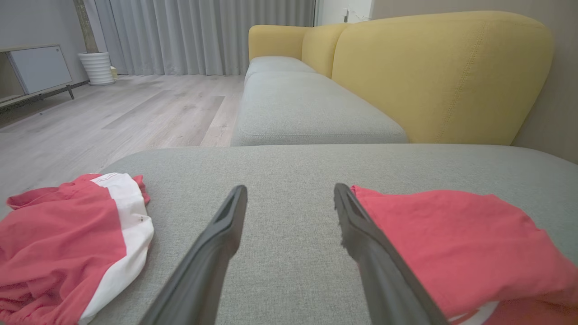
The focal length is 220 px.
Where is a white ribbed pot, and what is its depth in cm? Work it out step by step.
Position in the image: (95, 61)
Edges: (86, 70), (110, 65)
Size in the image = sqrt((110 - 86)^2 + (70 - 65)^2) = 25 px
Actual size ≈ 27.8 cm
Distance from the camera = focal length * actual size / size in the image = 220 * 27.8 / 25 = 244.6 cm
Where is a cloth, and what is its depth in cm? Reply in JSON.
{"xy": [77, 230], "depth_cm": 21.0}
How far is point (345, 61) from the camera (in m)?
1.323
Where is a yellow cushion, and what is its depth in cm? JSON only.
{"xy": [448, 69], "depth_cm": 60.0}
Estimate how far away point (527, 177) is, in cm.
38.8
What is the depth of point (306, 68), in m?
1.835
